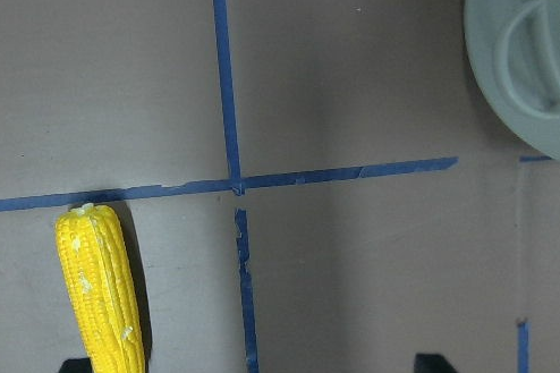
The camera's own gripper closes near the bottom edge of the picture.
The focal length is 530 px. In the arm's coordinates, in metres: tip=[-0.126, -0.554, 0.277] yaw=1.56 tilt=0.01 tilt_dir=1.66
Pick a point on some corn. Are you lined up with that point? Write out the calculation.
Corn: pixel (90, 245)
Where the gripper would land: (220, 210)
Offset right in the picture ≈ -0.101 m
Offset up in the picture ≈ -0.017 m
Picture right, in the arm's axes = (cos(yaw), sin(yaw)) = (cos(1.56), sin(1.56)) = (0.011, 1.000)
Picture up, in the arm's axes = (-sin(yaw), cos(yaw)) = (-1.000, 0.011)
Move = offset right × picture right + offset up × picture up = -0.101 × (0.011, 1.000) + (-0.017) × (-1.000, 0.011) = (0.016, -0.101) m
Target = tip + move = (-0.126, -0.554) + (0.016, -0.101) = (-0.110, -0.655) m
Length of the move = √(0.016² + (-0.101)²) = 0.102 m
Lined up (within 0.02 m)? 0.102 ≥ 0.02, so no
